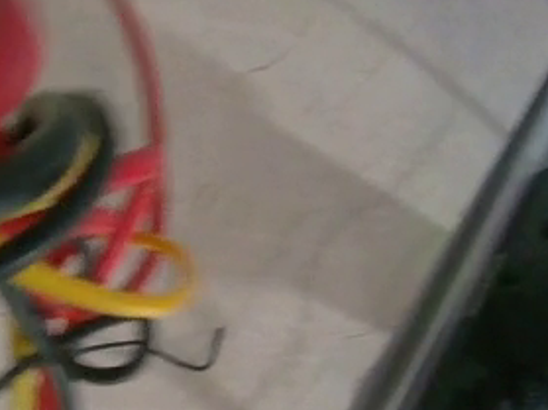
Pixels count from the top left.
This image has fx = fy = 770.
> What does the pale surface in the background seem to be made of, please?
Stone or tile, it seems.
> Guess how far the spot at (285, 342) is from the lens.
around 29.5 centimeters
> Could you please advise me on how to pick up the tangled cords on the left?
Please grip the bundle gently and lift it slowly, so the loops don't snag or tighten.
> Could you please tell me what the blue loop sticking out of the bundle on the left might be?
The loop sticking out there is actually yellow rather than blue, and it looks like a flat band or cord.
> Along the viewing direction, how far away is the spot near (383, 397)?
around 31.1 centimeters
